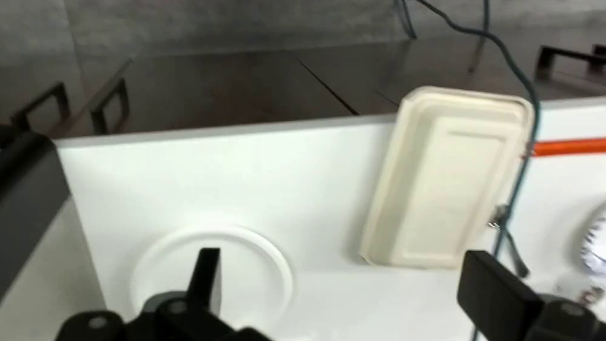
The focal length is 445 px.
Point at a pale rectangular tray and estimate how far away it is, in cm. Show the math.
Position in the image: (450, 193)
Endpoints: (422, 267), (474, 92)
Span in the image = √((474 − 422)² + (267 − 92)²) = 183 px
Physical span ≈ 21.6 cm
Distance from the camera = focal length × physical span / span in the image = 445 × 21.6 / 183 = 52.5 cm
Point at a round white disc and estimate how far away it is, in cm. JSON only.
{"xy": [253, 279], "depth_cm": 63.5}
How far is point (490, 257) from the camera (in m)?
0.147
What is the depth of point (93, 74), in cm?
105.8
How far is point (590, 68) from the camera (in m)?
0.831
